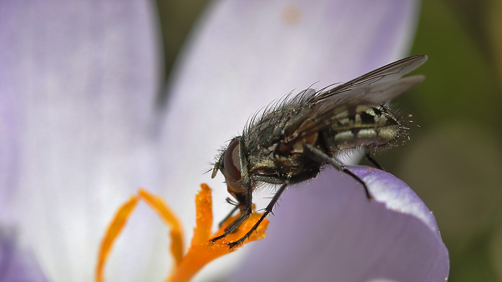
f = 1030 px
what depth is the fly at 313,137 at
4.1 cm
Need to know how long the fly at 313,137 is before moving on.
1.1 cm
